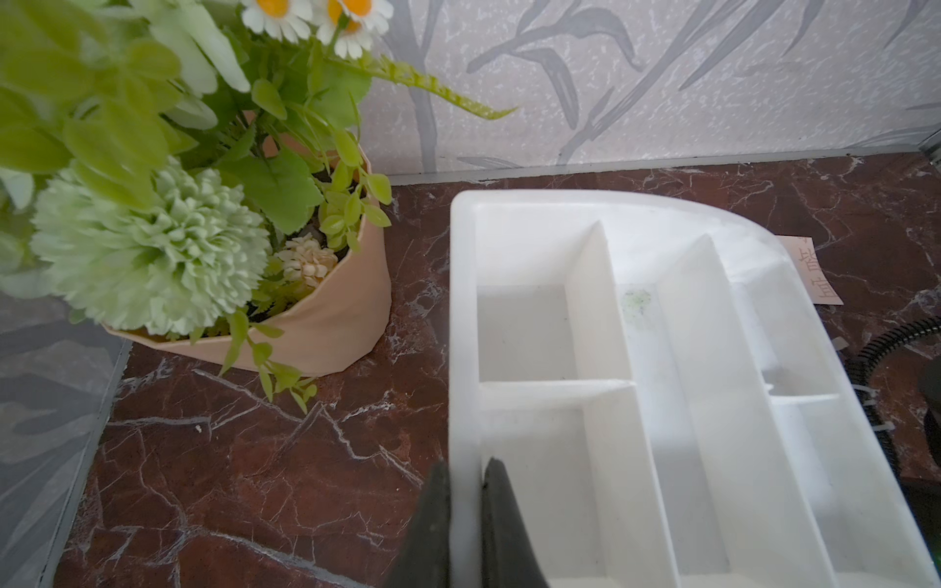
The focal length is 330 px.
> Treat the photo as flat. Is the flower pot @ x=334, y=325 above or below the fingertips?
Above.
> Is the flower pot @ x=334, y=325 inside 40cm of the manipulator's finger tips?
Yes.
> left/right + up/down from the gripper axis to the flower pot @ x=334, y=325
Left: 10.1cm, then down: 4.5cm.
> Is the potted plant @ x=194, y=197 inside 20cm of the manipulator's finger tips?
Yes.
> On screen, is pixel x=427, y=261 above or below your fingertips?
Above.
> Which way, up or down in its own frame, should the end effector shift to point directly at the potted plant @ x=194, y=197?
Up.
